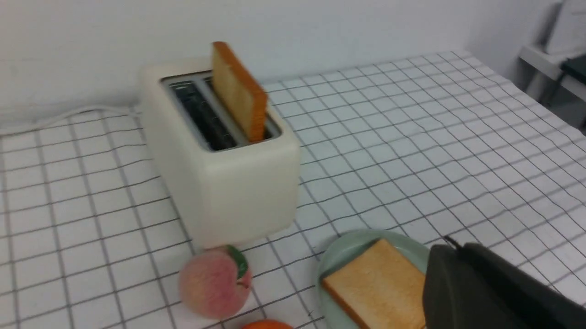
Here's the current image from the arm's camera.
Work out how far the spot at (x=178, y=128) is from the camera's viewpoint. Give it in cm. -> I'd say 44.0 cm.
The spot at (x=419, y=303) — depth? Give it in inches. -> 18.6 in or so.
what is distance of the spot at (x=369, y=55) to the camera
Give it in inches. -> 34.8 in, roughly.
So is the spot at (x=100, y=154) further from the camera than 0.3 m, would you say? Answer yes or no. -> yes
